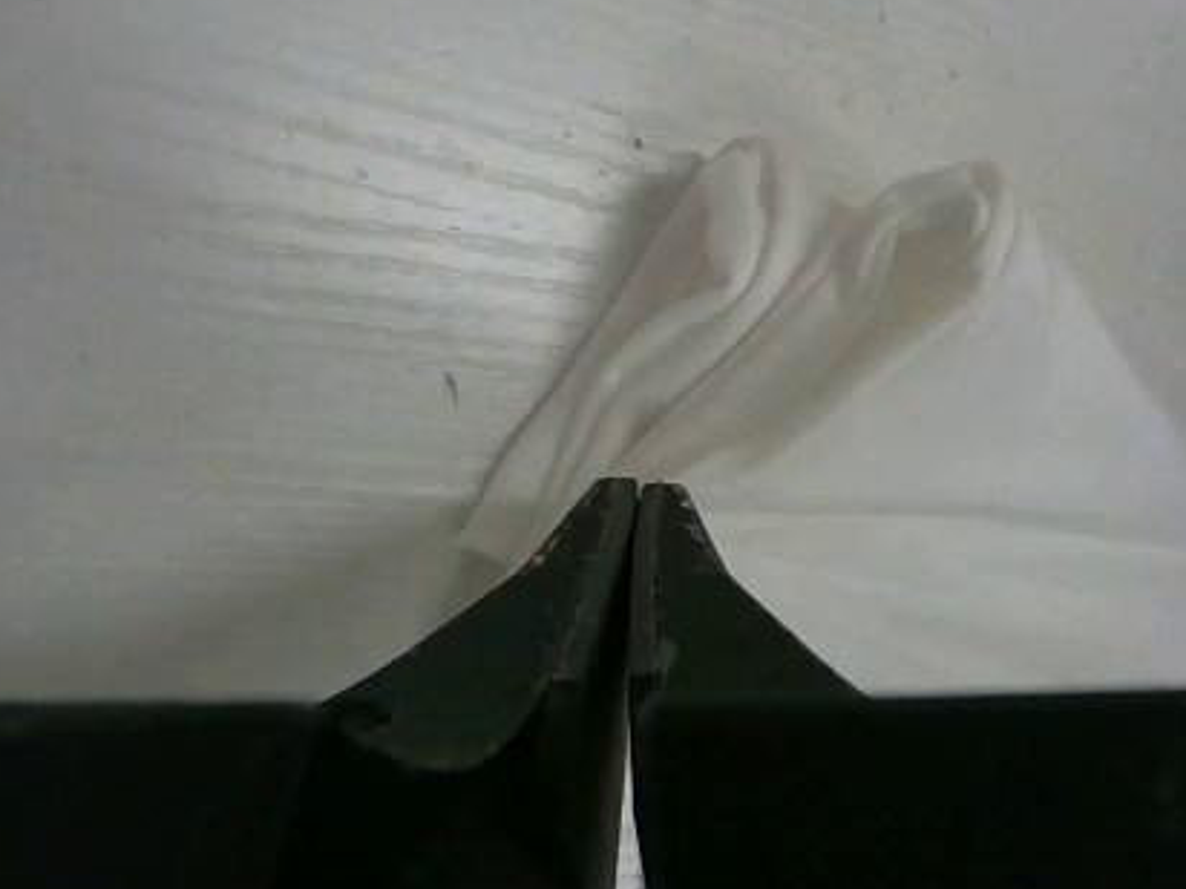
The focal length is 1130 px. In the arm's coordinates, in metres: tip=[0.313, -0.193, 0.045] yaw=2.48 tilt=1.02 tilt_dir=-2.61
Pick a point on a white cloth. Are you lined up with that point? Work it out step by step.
White cloth: at (916, 447)
Spot straight below the gripper: (538, 496)
Gap right in the image ≈ 0.068 m
Gap up in the image ≈ 0.006 m
Image right, in the arm's axes = (cos(yaw), sin(yaw)) = (cos(2.48), sin(2.48)) = (-0.789, 0.614)
Image up, in the arm's axes = (-sin(yaw), cos(yaw)) = (-0.614, -0.789)
Move = gap right × image right + gap up × image up = 0.068 × (-0.789, 0.614) + 0.006 × (-0.614, -0.789) = (-0.057, 0.037) m
New position = tip + move = (0.313, -0.193) + (-0.057, 0.037) = (0.256, -0.156) m
Length of the move = √((-0.057)² + 0.037²) = 0.068 m
Lined up (within 0.02 m)? 0.068 ≥ 0.02, so no
